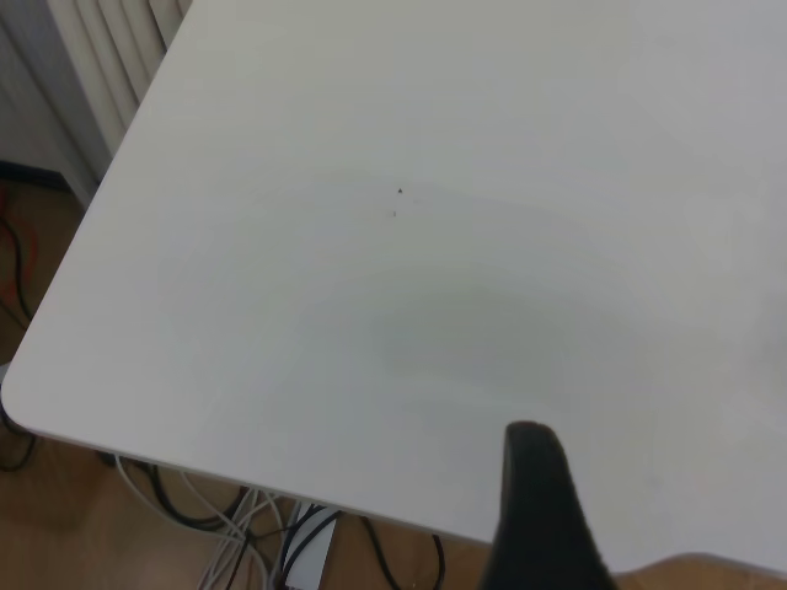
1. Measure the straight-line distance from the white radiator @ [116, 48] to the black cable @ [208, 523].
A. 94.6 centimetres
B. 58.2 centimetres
A. 94.6 centimetres
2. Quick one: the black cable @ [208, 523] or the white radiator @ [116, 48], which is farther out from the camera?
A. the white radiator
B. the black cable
B. the black cable
